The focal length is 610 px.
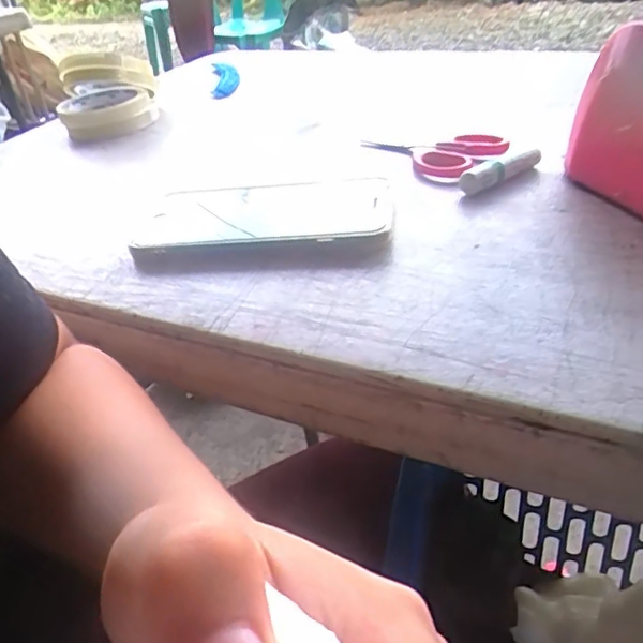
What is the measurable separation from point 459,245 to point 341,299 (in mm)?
79

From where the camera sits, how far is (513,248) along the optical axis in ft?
1.09

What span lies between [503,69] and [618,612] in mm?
662

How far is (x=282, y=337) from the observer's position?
29.2 centimetres

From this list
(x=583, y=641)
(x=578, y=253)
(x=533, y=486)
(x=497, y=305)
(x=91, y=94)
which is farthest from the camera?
(x=91, y=94)

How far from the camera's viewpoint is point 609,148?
370mm

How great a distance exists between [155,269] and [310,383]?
0.13m

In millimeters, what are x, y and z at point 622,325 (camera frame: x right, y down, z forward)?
(134, 2, 271)

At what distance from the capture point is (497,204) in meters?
0.38

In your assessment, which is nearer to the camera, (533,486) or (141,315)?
(533,486)

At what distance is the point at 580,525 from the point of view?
0.42 metres

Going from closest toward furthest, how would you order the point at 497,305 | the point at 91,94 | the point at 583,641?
the point at 497,305
the point at 583,641
the point at 91,94

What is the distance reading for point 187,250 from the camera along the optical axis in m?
0.35

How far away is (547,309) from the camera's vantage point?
0.29 metres

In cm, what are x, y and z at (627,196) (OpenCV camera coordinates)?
(18.0, -7.3, 35.6)

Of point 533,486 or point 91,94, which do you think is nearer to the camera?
point 533,486

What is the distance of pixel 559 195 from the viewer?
15.08 inches

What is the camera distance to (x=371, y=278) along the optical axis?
32.2cm

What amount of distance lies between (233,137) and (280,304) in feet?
2.45

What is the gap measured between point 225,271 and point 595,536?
309 mm

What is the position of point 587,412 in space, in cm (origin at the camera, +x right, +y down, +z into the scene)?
(10.4, 3.5, 23.7)

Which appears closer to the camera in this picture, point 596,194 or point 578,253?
point 578,253

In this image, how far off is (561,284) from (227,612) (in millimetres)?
256
